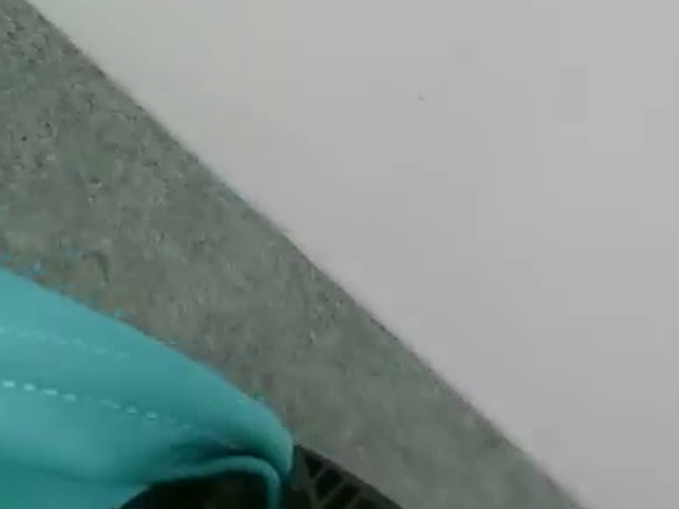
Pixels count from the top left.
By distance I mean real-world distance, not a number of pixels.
- how far between point (495, 141) and point (579, 33)
- 6.9 cm
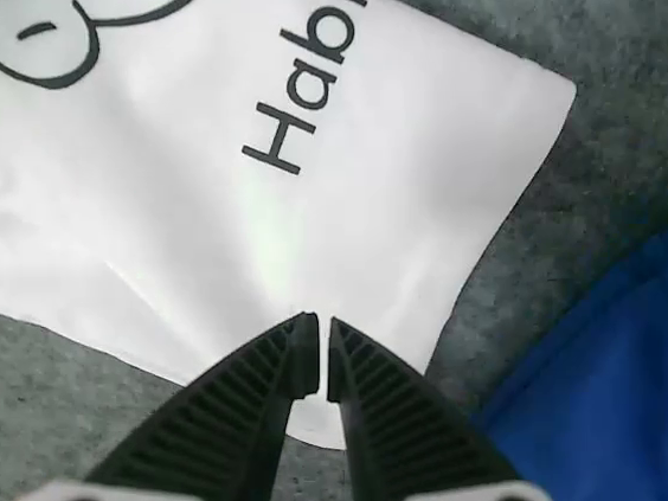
- how far between point (190, 429) and the blue shirt at (629, 385)
- 14.7 cm
